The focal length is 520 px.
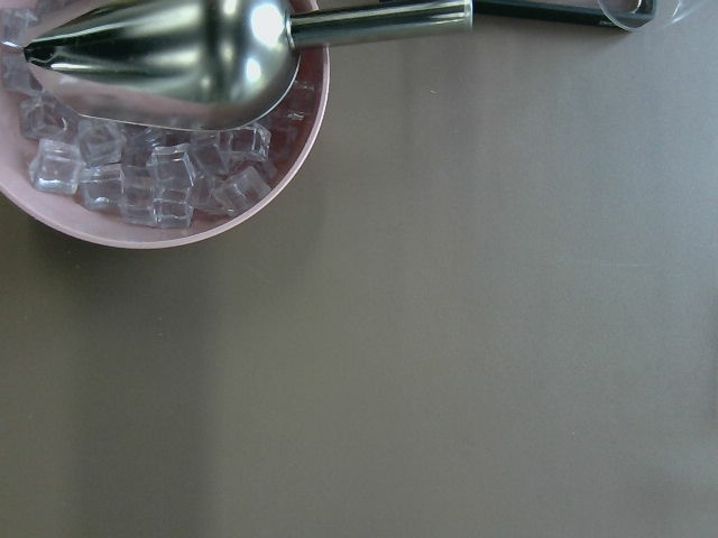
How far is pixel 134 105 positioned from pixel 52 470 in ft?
0.849

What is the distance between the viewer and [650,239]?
41.2 centimetres

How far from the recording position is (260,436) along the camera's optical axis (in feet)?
1.237

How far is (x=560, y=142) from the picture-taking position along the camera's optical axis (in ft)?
1.333

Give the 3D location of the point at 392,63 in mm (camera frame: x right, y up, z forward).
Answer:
(24, 154, 392)

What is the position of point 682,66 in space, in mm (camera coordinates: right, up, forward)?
(261, 163, 419)

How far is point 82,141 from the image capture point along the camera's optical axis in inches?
12.05

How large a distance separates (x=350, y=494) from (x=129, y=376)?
7.15 inches

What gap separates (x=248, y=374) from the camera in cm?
37.7

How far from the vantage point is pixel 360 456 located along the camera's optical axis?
15.15 inches

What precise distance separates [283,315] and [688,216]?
1.086ft

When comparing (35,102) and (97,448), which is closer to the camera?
(35,102)

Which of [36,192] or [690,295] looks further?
[690,295]

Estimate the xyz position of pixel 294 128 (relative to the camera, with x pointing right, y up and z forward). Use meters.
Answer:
(-0.041, 0.086, 0.321)

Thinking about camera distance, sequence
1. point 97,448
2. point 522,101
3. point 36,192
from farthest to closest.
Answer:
point 522,101 → point 97,448 → point 36,192

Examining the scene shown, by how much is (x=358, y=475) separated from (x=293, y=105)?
26.5 cm

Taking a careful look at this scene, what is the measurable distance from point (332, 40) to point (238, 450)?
28.1cm

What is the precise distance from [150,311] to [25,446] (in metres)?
0.126

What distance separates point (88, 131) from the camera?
0.999ft

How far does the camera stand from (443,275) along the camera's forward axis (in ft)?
1.295

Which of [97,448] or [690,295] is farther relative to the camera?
[690,295]

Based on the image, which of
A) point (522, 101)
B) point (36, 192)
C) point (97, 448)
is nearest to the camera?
point (36, 192)

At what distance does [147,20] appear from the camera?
0.269 metres
